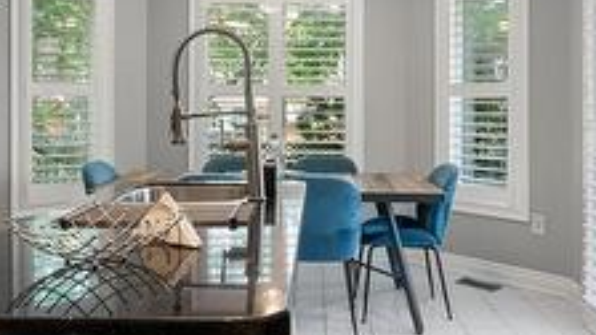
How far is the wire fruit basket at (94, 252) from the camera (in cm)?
131.1
